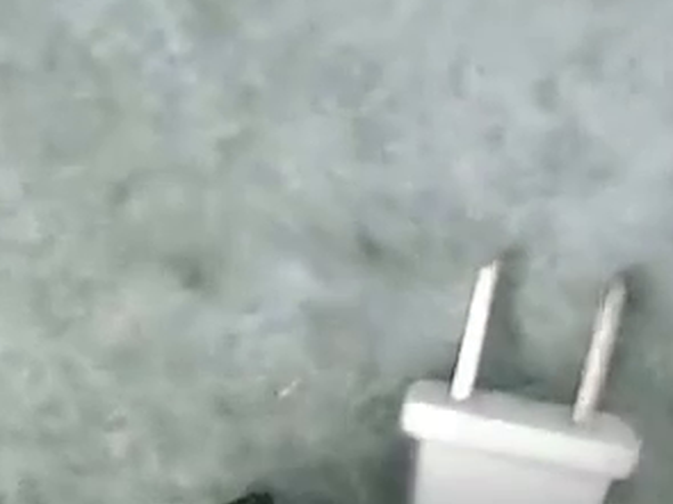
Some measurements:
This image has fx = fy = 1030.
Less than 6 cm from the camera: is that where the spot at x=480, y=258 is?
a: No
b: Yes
a
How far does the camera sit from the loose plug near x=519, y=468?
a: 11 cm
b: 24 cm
a
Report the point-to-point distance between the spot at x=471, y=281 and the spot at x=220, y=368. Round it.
3 cm
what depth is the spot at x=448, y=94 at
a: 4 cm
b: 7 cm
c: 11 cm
c
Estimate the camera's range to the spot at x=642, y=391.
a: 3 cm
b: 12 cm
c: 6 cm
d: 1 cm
b
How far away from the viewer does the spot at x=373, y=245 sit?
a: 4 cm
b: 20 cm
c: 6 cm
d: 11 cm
d
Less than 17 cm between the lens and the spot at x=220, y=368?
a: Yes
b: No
a
